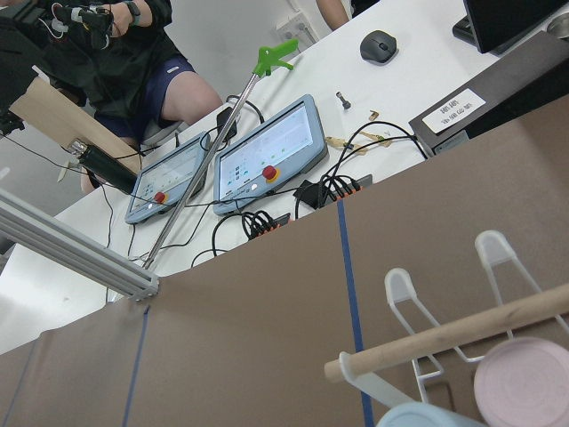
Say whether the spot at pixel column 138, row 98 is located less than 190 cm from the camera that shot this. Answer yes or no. Yes
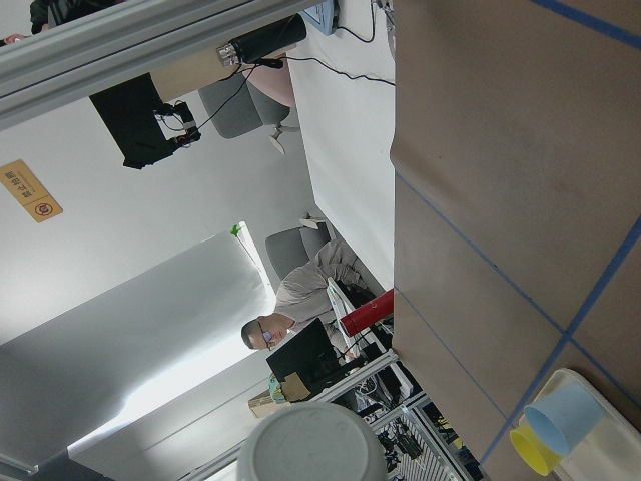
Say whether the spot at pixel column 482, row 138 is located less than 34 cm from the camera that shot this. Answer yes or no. No
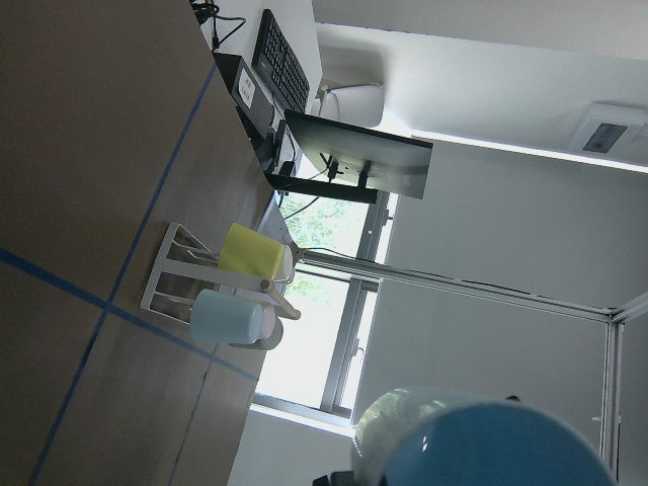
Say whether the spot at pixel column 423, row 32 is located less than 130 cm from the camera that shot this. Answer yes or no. No
